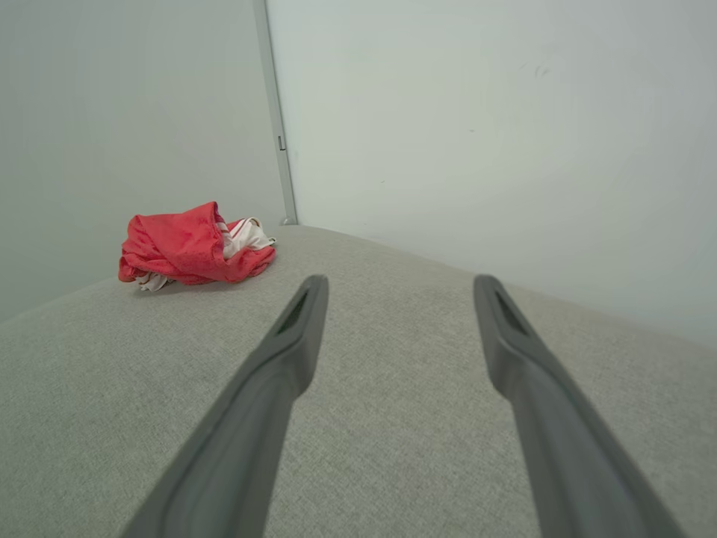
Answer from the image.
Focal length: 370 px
As the crow flies, the surface at (190, 25) to the garment located at (192, 246) is 23.6 inches.
As the crow flies, the surface at (54, 448) to the surface at (0, 87) is 25.7 inches.
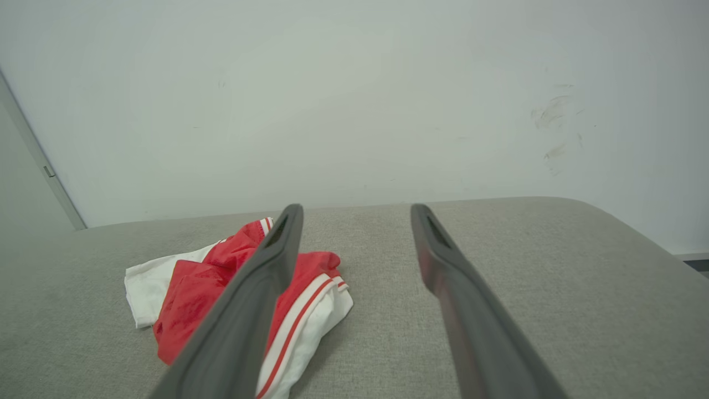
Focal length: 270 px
As the crow flies, the surface at (633, 137) to the garment located at (205, 288) is 33.5 inches.
As the crow flies, the surface at (131, 190) to the surface at (245, 227) is 26.9 inches.
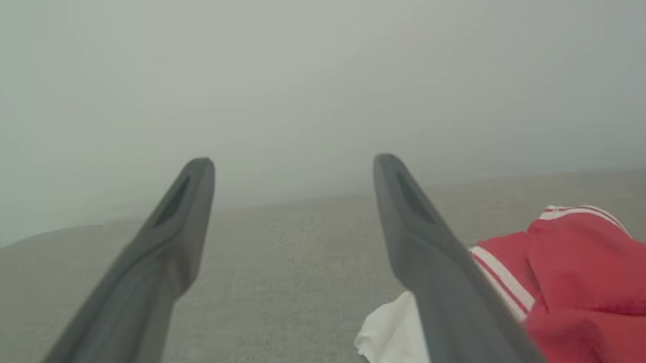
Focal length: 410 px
As the crow flies, the surface at (638, 69) to the surface at (329, 161) is 18.9 inches.
As the crow flies, the surface at (57, 224) to the surface at (168, 91) is 13.1 inches.
